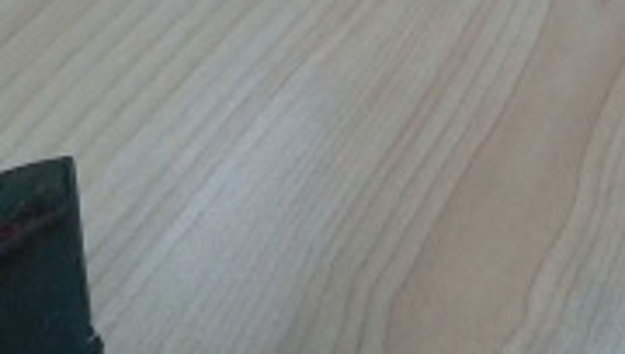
Query: Distance of the spot at x=71, y=216 from the lens, in inches?
Result: 3.5
Query: I want to know how far the spot at x=487, y=286 is from the camera. I need it in inches.
Result: 5.4
Query: I want to know how far the spot at x=550, y=64 is from the camera. I need it in inches.
Result: 6.8
Query: What depth would a depth sensor at the camera report for the spot at x=616, y=50, in inches?
Result: 7.0
